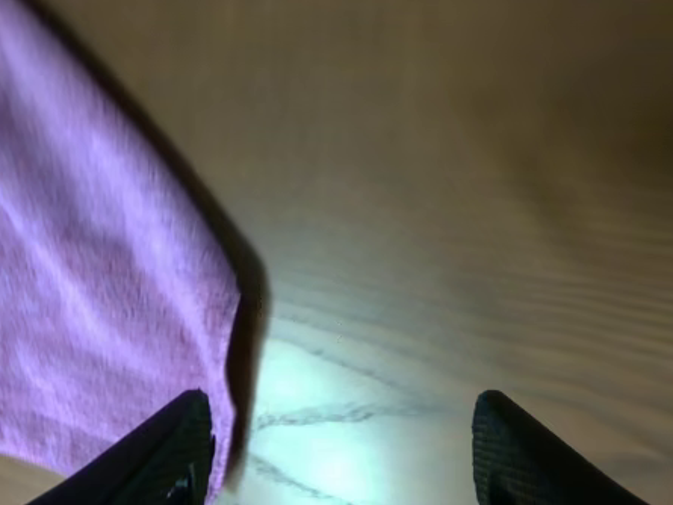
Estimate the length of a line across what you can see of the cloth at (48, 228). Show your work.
True size ~ 23.2 cm
Endpoints: (48, 35), (48, 466)
Size in pixels = 466 - 35 = 431 px
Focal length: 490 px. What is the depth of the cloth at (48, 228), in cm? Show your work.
Distance = focal length * true size / size in pixels = 490 * 23.2 / 431 = 26.4 cm
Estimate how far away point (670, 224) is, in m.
0.182
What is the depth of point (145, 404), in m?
0.252
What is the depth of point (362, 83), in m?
0.213
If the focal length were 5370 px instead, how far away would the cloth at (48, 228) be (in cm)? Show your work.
Distance = focal length * true size / size in pixels = 5370 * 23.2 / 431 = 289.1 cm
